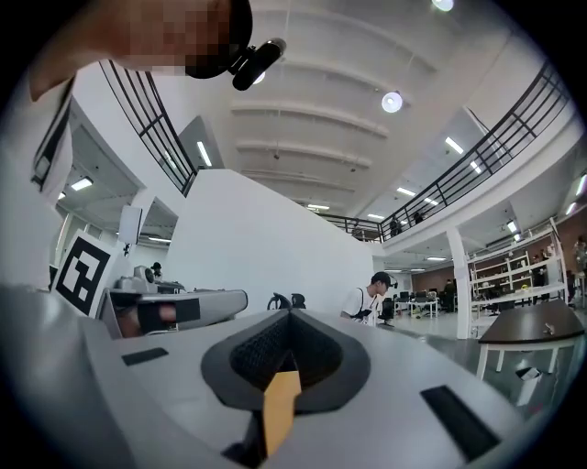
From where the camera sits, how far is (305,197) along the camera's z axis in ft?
26.34

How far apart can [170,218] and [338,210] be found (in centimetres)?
846.3

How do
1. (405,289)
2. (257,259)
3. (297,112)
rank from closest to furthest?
(257,259), (297,112), (405,289)

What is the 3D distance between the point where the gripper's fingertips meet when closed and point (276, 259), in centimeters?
236.4

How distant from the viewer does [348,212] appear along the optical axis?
779.2 centimetres

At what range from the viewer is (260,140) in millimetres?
5013

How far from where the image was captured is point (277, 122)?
428.3cm

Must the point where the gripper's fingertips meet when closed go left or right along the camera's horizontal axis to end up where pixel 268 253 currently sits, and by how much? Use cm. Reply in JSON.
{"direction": "left", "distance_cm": 40.5}

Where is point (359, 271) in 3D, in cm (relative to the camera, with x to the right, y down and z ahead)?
(136.3, 66.1, 260.4)

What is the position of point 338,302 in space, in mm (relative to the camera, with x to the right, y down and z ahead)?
(857, 1154, 2312)

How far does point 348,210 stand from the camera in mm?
7873

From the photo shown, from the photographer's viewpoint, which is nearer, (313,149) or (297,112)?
(297,112)

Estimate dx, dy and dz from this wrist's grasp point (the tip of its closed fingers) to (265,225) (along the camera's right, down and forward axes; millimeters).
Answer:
(-489, -304, 2532)

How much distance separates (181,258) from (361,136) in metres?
6.93

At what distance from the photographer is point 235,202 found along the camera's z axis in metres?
2.73

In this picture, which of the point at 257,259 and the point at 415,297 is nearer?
the point at 257,259

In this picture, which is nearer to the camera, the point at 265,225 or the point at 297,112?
the point at 265,225

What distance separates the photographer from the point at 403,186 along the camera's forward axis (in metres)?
5.60

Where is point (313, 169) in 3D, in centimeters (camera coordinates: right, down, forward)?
(103.7, -332.3, 615.5)

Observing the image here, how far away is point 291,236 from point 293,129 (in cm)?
459.2

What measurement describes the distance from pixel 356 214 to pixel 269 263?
253.76 inches

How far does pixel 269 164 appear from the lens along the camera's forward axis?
603.1 centimetres

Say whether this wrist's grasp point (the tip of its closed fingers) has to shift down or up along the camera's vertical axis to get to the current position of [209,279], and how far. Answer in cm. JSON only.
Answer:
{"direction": "down", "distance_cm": 64.8}

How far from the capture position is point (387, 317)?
4658mm

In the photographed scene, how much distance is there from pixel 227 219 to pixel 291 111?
4342 millimetres

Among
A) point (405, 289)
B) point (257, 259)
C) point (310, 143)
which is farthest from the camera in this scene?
point (405, 289)

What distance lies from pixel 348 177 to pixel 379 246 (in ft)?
12.38
